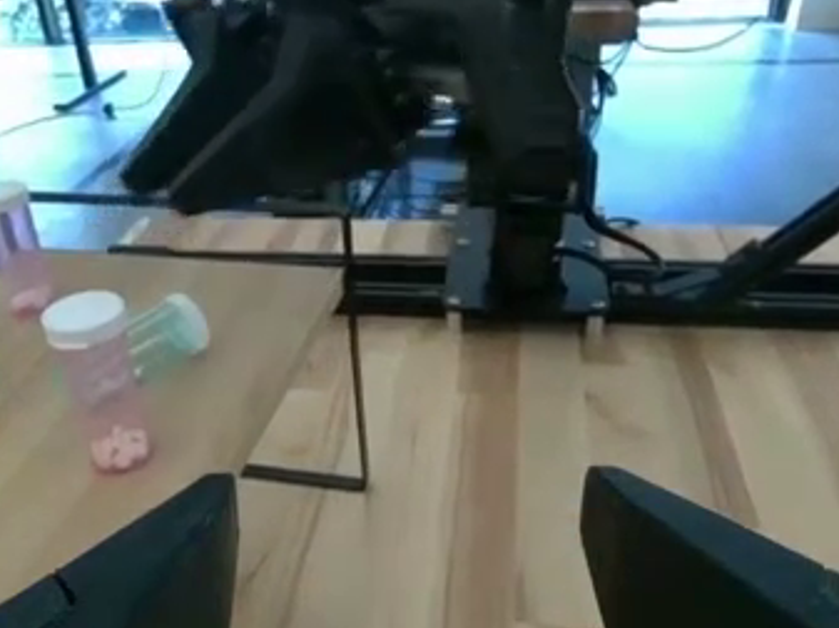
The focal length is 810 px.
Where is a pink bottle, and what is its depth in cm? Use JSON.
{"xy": [85, 320], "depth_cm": 26.2}
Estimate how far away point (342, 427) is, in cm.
54.8
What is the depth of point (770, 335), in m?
0.601
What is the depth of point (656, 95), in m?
3.719
